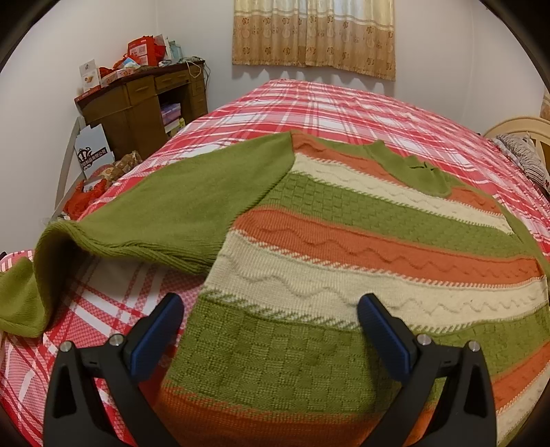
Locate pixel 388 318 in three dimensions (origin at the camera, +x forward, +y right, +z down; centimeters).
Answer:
(8.0, 5.5, 3.9)

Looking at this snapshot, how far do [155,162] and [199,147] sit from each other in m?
0.066

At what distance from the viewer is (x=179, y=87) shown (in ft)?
4.693

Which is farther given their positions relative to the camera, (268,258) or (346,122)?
(346,122)

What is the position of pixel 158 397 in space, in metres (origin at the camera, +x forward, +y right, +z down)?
(0.068, -0.053, 0.078)

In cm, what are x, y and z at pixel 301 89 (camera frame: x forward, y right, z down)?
(67.7, 13.2, -56.5)

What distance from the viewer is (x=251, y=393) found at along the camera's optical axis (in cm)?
7.6

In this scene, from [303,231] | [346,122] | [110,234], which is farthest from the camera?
[346,122]

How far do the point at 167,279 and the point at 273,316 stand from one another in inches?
2.70

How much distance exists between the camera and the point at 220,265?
106 millimetres

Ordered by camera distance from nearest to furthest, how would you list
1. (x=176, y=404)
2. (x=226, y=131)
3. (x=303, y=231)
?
(x=176, y=404) < (x=303, y=231) < (x=226, y=131)

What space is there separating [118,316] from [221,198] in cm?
11.3

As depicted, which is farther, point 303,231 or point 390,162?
point 390,162

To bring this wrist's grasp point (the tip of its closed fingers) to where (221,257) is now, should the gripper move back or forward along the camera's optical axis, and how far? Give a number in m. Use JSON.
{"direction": "back", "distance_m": 0.022}

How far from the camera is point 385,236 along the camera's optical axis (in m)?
0.142

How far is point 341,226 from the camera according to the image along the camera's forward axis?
146 millimetres

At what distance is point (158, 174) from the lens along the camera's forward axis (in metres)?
0.194

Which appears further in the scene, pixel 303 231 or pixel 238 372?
pixel 303 231

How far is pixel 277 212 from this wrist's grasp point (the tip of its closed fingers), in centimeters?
5.3

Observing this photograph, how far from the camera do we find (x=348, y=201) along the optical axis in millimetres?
166

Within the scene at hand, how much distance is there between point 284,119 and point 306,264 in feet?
1.013

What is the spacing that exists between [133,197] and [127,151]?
4.601 ft

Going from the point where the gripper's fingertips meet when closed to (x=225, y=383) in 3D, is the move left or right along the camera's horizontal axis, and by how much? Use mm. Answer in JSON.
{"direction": "left", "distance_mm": 19}

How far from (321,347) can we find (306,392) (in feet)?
0.081

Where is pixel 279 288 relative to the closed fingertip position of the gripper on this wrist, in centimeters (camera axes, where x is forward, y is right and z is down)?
(-2.0, 0.6, -0.6)

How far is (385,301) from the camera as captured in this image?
0.107m

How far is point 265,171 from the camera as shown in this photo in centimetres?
18.5
